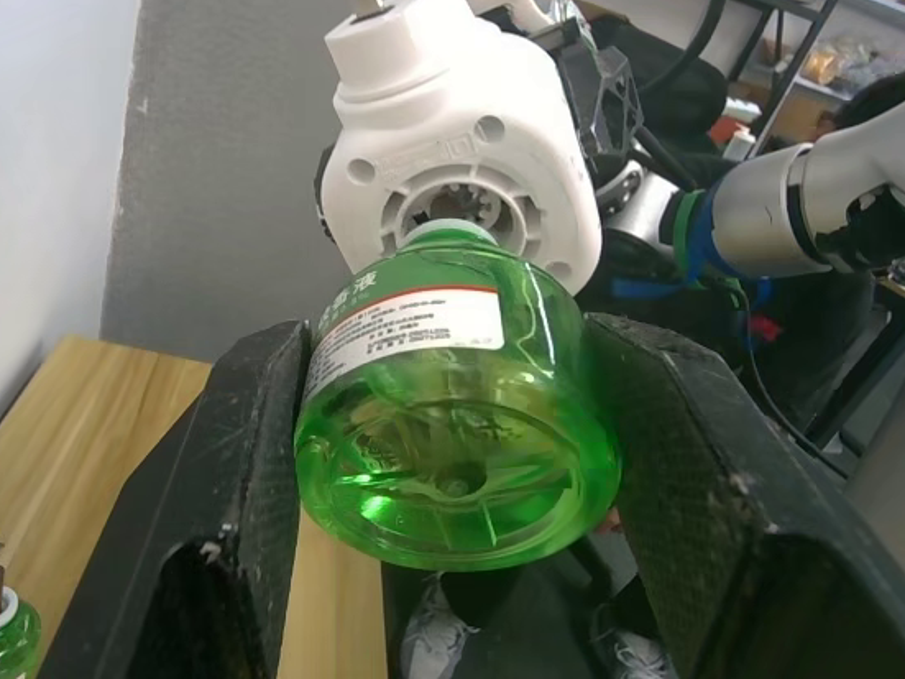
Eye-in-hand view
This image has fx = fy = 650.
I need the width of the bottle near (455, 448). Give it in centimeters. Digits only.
3.9
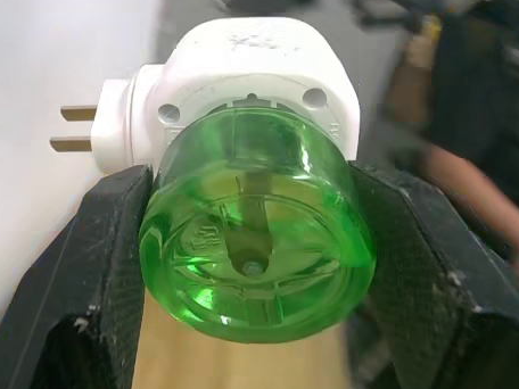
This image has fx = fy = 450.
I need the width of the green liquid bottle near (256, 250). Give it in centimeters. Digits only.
4.0
